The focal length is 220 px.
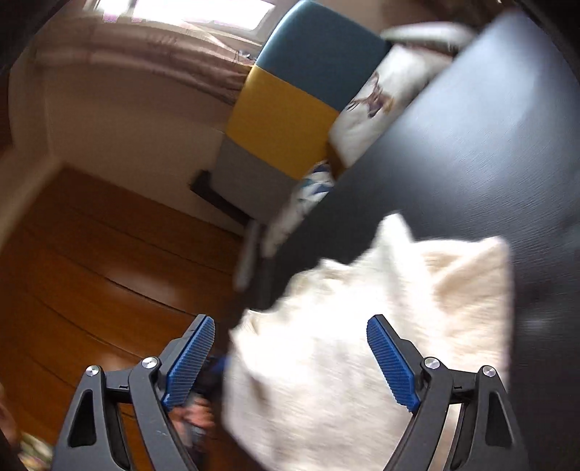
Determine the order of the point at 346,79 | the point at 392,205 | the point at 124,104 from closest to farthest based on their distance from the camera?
the point at 392,205, the point at 346,79, the point at 124,104

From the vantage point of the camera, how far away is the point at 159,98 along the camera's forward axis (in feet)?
2.933

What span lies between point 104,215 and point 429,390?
1.948 m

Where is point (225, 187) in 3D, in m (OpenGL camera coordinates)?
(-0.362, 0.380, -1.187)

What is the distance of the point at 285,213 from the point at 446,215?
2.640ft

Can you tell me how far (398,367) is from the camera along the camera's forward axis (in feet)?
0.243

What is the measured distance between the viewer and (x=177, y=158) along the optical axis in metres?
1.240

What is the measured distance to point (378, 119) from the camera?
20.86 inches

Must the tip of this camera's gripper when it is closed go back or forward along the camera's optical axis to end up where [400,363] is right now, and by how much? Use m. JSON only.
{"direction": "back", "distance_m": 0.055}

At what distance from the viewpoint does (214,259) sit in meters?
1.571

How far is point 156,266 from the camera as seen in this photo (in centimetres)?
133.7

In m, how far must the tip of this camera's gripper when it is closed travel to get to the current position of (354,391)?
0.128

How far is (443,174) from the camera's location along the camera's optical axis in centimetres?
19.2

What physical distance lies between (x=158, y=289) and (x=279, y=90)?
1332 millimetres

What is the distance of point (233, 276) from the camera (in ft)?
5.174

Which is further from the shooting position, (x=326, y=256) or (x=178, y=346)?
(x=326, y=256)

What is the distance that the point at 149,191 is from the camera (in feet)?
4.802

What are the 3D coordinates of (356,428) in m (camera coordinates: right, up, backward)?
(0.063, -0.161, -0.152)

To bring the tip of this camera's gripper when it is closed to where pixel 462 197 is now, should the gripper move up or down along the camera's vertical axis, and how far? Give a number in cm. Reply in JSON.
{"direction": "up", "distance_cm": 9.2}

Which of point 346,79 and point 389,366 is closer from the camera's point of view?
point 389,366

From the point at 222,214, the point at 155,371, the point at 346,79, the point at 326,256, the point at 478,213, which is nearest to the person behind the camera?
the point at 155,371

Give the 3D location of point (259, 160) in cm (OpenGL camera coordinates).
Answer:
(-14.1, 44.8, -99.2)

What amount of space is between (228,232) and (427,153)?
1.670 metres

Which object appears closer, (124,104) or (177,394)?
(177,394)

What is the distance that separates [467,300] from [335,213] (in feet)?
0.987

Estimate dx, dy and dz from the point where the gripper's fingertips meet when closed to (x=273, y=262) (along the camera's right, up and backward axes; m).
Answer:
(-0.044, 0.013, -0.492)

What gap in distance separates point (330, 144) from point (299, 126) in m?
0.148
